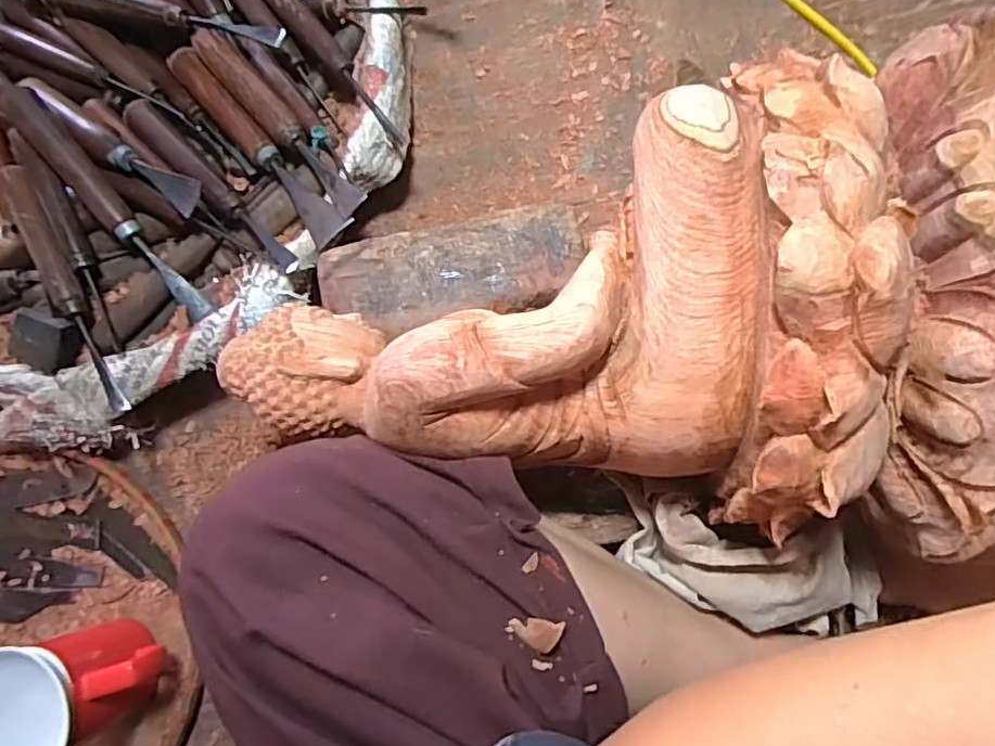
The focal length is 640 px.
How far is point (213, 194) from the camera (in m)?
0.438
